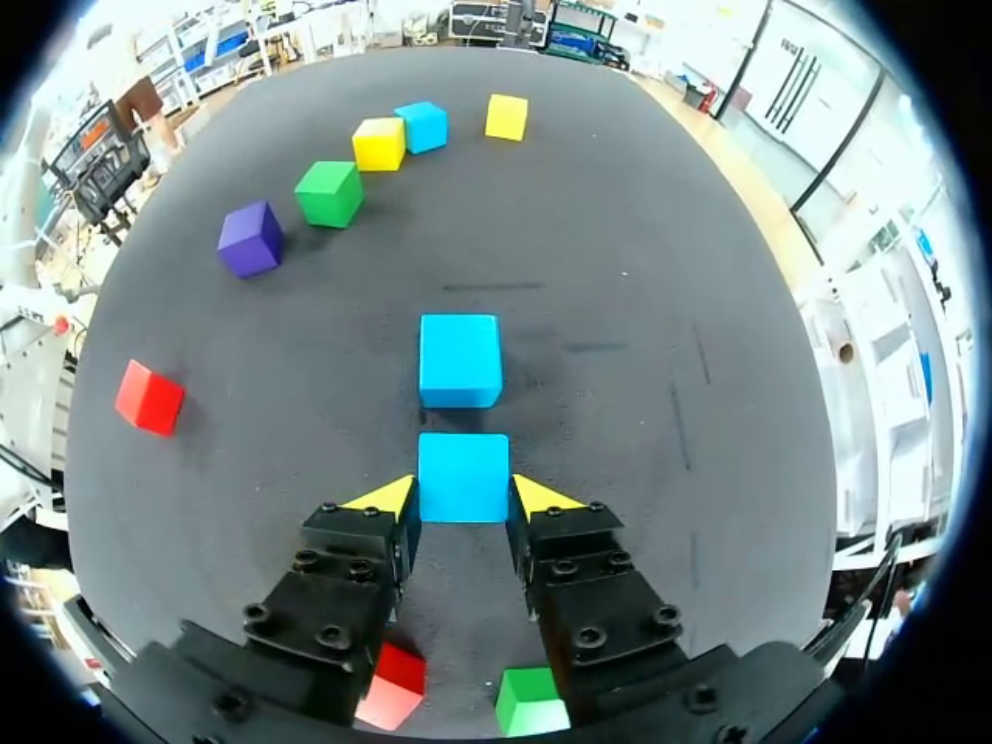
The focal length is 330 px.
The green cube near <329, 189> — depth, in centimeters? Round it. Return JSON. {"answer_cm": 15}
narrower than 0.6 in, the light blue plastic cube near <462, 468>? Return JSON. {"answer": false}
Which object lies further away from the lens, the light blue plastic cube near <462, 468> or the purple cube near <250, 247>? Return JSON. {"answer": "purple cube"}
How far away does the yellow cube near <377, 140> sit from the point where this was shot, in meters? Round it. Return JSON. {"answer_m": 0.17}
